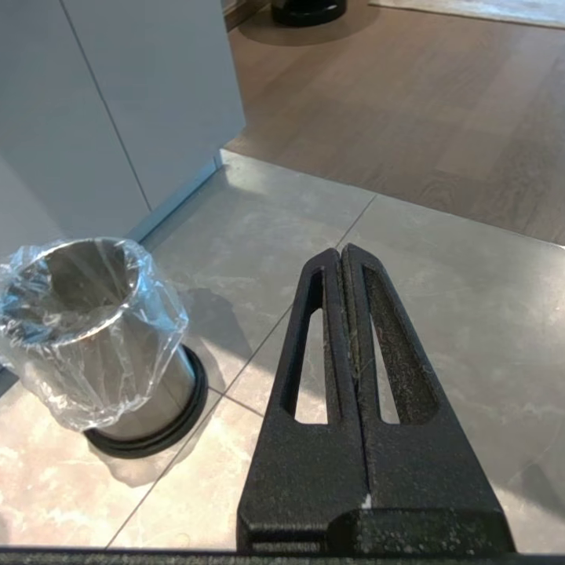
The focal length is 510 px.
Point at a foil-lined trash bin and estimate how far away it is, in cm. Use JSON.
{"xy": [87, 337], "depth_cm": 61.0}
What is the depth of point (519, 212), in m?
1.060
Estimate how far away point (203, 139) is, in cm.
108.8
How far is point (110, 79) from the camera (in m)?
0.857
